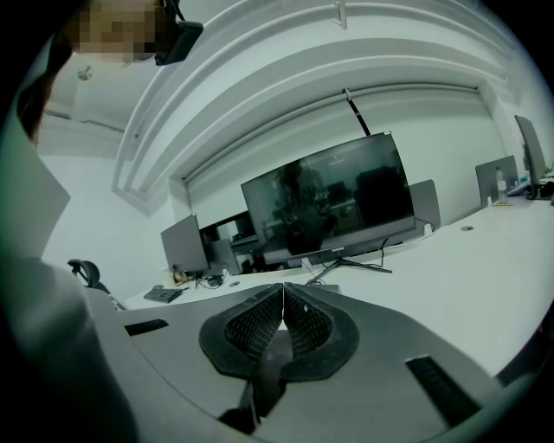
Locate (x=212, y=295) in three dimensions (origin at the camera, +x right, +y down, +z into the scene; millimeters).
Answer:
(-358, 379, 559)

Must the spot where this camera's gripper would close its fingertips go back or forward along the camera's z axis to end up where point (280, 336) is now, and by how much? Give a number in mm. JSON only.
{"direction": "forward", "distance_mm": 149}

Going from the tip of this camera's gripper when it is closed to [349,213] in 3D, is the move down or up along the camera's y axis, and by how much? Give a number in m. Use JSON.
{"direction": "up", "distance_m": 0.079}

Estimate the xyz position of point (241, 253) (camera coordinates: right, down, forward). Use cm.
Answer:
(-38.6, 29.6, 114.4)

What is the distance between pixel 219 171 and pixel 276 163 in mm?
545

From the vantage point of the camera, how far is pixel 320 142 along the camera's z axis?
77.4cm

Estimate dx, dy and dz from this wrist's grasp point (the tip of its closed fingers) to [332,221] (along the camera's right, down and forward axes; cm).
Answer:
(17.8, -5.2, 32.4)

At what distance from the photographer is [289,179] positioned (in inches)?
17.95

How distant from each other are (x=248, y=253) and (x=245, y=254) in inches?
1.63

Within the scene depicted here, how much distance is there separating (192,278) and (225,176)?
35.44 inches

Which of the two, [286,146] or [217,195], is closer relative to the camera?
[286,146]

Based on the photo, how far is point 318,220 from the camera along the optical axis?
446 millimetres

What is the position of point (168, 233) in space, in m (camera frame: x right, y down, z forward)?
(-0.901, 0.097, 0.825)

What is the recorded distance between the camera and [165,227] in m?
1.119

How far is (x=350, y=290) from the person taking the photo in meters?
0.345

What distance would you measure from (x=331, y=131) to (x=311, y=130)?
13.6 cm

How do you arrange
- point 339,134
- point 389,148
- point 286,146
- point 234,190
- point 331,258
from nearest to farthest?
point 389,148
point 331,258
point 339,134
point 286,146
point 234,190

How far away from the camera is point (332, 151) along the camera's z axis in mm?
396

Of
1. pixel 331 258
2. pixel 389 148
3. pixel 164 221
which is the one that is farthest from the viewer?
pixel 164 221

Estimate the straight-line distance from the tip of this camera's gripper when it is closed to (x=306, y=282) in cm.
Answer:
42.7

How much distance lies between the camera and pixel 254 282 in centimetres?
61.7

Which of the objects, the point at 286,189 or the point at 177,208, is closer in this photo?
the point at 286,189

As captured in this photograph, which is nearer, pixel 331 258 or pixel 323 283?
pixel 323 283

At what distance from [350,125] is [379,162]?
0.574 m

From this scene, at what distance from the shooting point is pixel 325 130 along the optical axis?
0.751 metres

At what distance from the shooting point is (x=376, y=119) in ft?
2.056

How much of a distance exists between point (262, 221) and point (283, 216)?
0.296 ft
